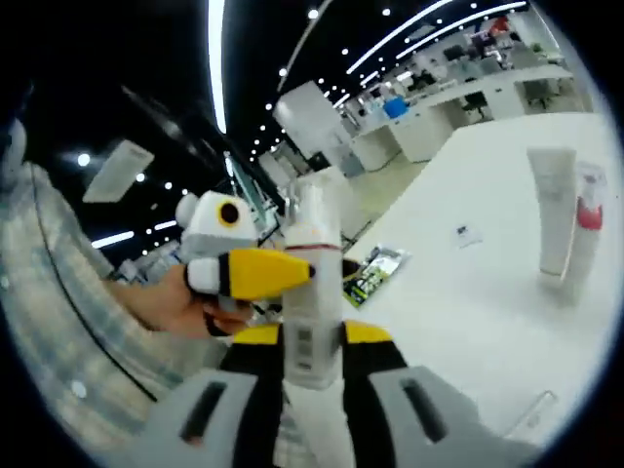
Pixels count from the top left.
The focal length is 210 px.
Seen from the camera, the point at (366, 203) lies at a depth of 8.9 ft.
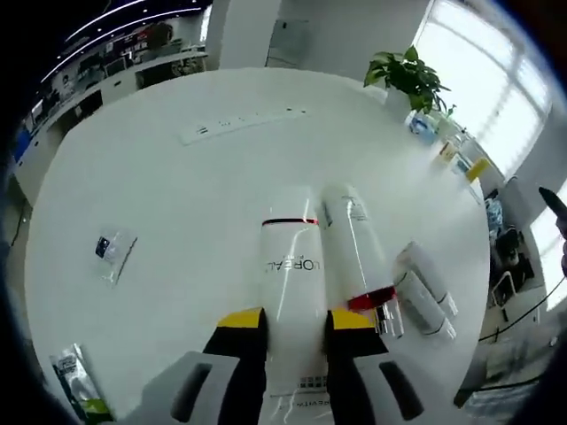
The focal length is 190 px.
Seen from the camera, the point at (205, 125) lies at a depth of 0.9 ft.
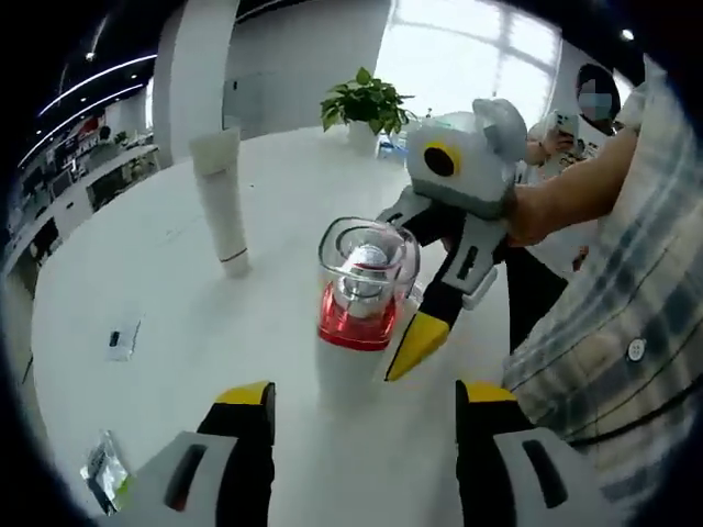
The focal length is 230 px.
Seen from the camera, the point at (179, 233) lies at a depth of 1.1 ft.
